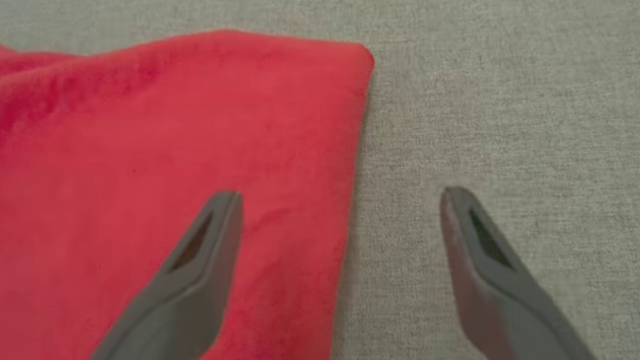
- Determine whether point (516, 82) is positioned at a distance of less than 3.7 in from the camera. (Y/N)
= N
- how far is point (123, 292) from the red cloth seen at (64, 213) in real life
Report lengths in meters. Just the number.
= 0.043
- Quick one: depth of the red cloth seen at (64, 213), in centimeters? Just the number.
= 18.9
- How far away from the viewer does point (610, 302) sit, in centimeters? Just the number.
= 15.3
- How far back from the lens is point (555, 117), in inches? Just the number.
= 7.4
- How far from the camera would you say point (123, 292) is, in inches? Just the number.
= 6.6
